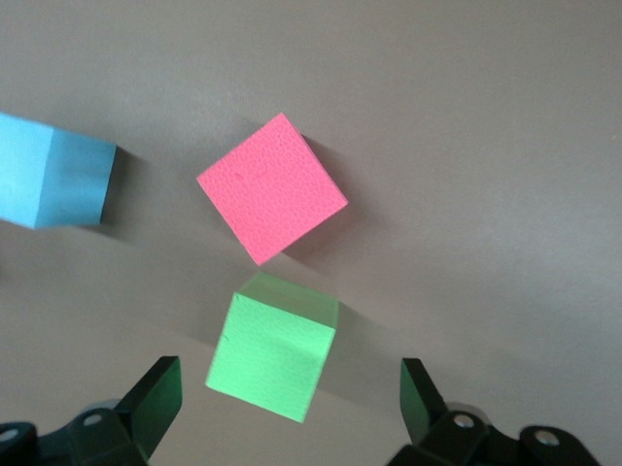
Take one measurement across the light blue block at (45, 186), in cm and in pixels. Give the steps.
Real span ~ 6.0 cm
Edges: (36, 227), (58, 129)
Apparent span = sqrt((58 - 36)**2 + (227 - 129)**2) = 100 px
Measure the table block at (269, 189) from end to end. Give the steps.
Real span ~ 6.0 cm
Edges: (226, 221), (316, 157)
Apparent span = sqrt((316 - 226)**2 + (221 - 157)**2) = 110 px
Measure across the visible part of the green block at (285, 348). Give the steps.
Real span ~ 6.0 cm
Edges: (223, 326), (324, 362)
Apparent span = sqrt((324 - 223)**2 + (362 - 326)**2) = 107 px
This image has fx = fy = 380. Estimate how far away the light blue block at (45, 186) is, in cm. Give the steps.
Distance = focal length * real span / apparent span = 380 * 6.0 / 100 = 22.8 cm
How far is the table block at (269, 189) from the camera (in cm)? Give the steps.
Distance = focal length * real span / apparent span = 380 * 6.0 / 110 = 20.7 cm
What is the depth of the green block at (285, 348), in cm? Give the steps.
Distance = focal length * real span / apparent span = 380 * 6.0 / 107 = 21.3 cm
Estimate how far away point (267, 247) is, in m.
0.206
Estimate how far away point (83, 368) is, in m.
0.294
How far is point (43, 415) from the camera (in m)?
0.301
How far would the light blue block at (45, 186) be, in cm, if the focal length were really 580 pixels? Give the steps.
Distance = focal length * real span / apparent span = 580 * 6.0 / 100 = 34.8 cm
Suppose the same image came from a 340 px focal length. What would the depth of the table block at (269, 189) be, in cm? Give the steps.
Distance = focal length * real span / apparent span = 340 * 6.0 / 110 = 18.5 cm
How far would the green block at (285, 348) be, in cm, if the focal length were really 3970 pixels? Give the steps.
Distance = focal length * real span / apparent span = 3970 * 6.0 / 107 = 222.6 cm
